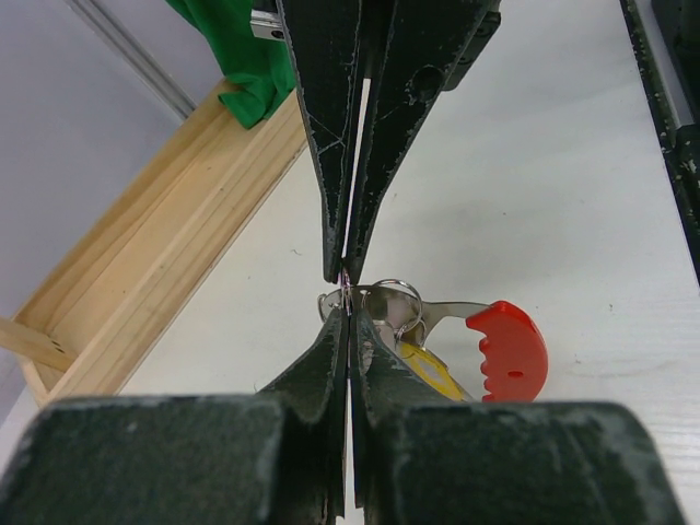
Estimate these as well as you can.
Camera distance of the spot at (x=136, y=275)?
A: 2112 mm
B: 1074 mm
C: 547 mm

C: 547 mm

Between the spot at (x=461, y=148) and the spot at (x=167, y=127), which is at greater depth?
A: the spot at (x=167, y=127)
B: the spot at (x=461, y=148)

A: the spot at (x=167, y=127)

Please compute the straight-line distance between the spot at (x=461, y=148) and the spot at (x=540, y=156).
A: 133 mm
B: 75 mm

B: 75 mm

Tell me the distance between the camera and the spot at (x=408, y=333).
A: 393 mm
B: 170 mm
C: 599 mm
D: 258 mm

B: 170 mm

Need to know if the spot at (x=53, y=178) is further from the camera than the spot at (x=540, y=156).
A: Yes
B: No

A: Yes

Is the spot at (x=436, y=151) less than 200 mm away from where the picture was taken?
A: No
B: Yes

A: No

